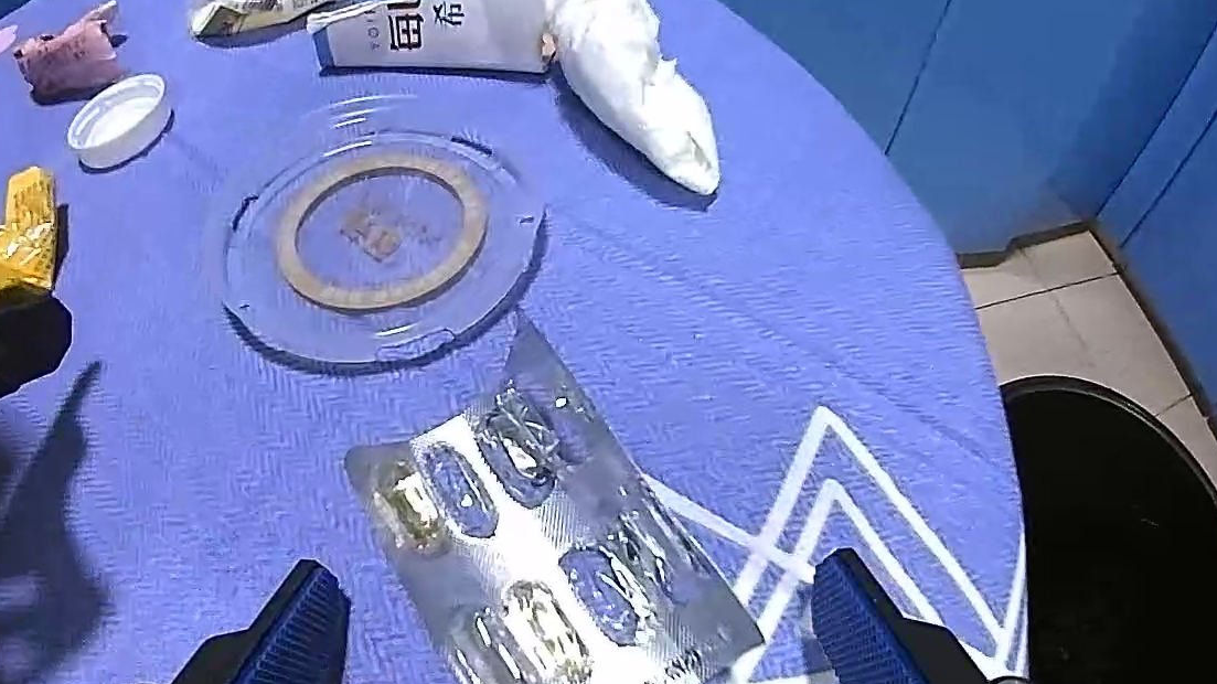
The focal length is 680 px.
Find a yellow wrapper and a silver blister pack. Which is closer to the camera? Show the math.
Yellow wrapper: at (14, 253), depth ~ 14.3 cm
Silver blister pack: at (573, 606), depth ~ 11.9 cm
Depths: 11.9 < 14.3
Closer: silver blister pack
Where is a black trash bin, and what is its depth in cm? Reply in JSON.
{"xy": [1130, 566], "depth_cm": 25.5}
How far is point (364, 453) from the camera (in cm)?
13.4
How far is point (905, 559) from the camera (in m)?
0.13
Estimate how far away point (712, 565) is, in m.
0.12
